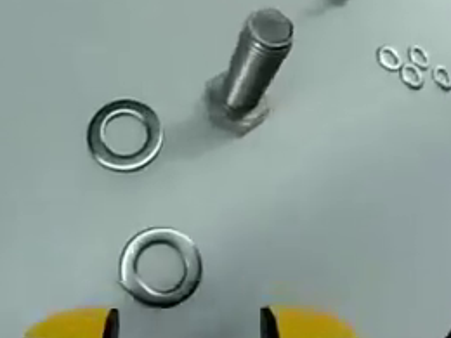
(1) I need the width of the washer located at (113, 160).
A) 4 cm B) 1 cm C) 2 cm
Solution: A) 4 cm
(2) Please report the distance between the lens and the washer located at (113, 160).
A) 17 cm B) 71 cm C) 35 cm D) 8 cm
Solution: A) 17 cm
